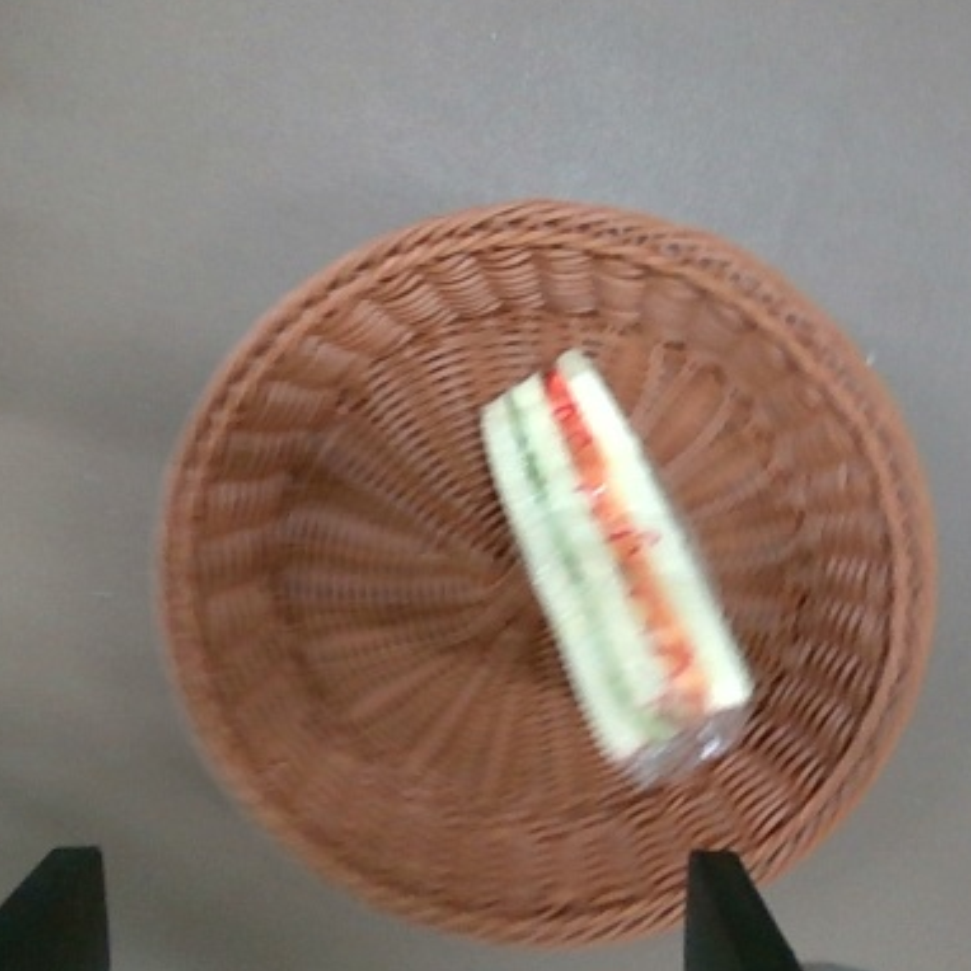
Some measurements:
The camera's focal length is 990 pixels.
(1) False or true: the basket at 321,662 is not larger than the sandwich at 608,560 in real life?
Solution: False
(2) If you had to point to where the basket at 321,662 isn't, would you point right or left of centre?
Solution: Right
(3) If someone claimed the basket at 321,662 is smaller than the sandwich at 608,560, would they be in error?
Solution: Yes
